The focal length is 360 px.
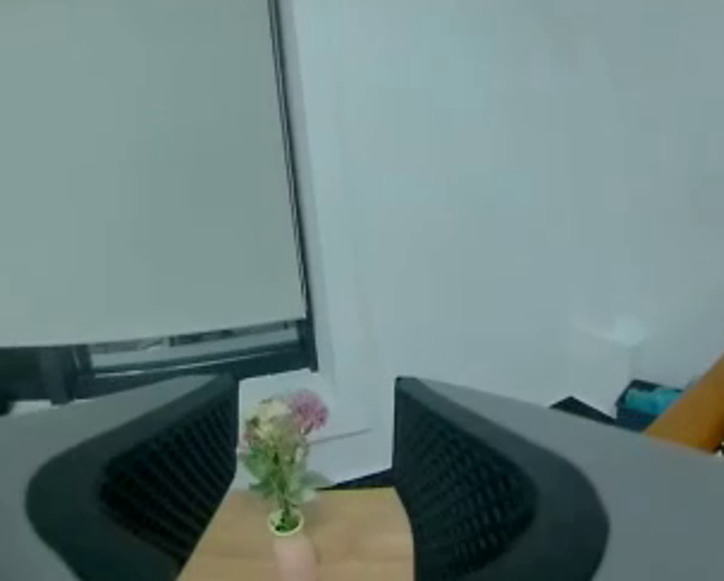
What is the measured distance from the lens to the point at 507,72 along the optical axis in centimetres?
99.8

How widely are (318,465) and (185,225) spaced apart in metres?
0.809

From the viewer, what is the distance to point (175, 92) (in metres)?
0.867

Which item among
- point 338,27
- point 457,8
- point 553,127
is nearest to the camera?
point 338,27

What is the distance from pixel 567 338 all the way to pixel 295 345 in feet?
3.239

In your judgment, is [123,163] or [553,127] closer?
[123,163]

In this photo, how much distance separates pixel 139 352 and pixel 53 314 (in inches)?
12.44

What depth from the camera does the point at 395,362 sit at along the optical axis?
3.498 ft

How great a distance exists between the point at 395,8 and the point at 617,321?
4.231 feet

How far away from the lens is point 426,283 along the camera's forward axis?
1044mm

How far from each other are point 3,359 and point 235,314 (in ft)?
2.885

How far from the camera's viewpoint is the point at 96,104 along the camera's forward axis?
2.604ft

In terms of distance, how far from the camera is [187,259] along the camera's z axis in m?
0.998

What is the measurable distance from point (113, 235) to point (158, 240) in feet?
0.463

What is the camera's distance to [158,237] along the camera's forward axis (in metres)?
0.955

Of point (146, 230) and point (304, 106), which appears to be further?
point (146, 230)

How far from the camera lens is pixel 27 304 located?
2.825 feet

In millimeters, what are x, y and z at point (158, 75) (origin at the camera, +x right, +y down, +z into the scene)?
(-602, -623, 837)

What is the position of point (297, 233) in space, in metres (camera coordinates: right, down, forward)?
(-0.198, -0.174, 1.093)

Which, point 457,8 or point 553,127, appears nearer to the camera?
point 457,8

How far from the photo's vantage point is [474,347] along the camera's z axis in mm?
1148

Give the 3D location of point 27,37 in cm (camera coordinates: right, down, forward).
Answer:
(-104.1, -73.9, 64.8)

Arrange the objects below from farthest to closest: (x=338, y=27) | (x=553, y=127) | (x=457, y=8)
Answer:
(x=553, y=127)
(x=457, y=8)
(x=338, y=27)
